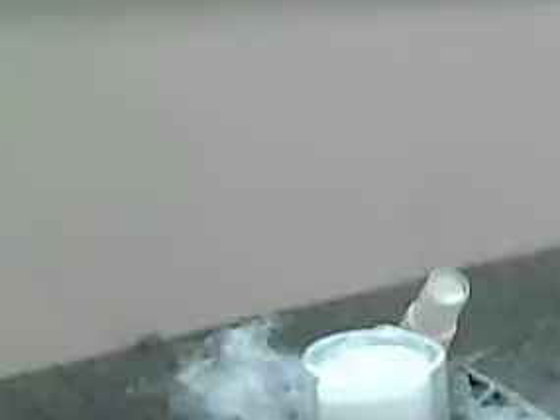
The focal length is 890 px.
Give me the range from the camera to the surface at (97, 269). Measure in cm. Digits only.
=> 50.5
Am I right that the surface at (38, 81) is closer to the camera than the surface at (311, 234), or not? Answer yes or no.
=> Yes.
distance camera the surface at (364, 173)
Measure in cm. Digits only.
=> 56.3
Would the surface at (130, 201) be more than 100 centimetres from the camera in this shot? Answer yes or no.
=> No.
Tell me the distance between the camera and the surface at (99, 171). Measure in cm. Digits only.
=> 47.7
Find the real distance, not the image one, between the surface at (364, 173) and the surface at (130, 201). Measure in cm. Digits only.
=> 15.3
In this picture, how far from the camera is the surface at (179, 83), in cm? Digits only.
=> 47.6
